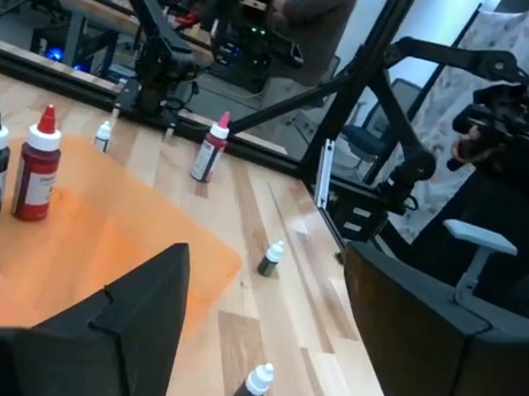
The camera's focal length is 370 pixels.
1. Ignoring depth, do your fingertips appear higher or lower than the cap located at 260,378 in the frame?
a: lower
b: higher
b
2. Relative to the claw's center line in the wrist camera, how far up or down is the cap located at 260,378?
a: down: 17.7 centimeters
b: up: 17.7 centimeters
a
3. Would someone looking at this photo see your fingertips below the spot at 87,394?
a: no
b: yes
a
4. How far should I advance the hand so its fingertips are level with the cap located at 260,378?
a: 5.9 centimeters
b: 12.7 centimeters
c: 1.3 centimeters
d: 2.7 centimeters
b
